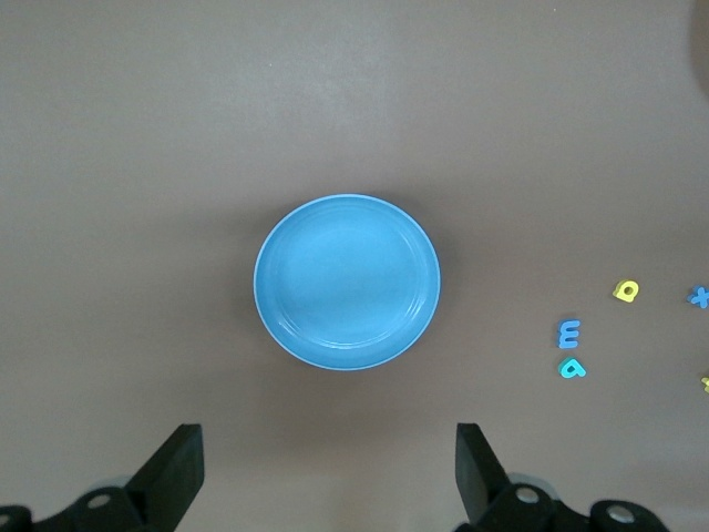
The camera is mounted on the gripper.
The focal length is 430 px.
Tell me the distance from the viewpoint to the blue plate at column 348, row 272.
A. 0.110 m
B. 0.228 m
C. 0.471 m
C. 0.471 m

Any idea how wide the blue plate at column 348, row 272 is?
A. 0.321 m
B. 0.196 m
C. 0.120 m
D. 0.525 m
B. 0.196 m

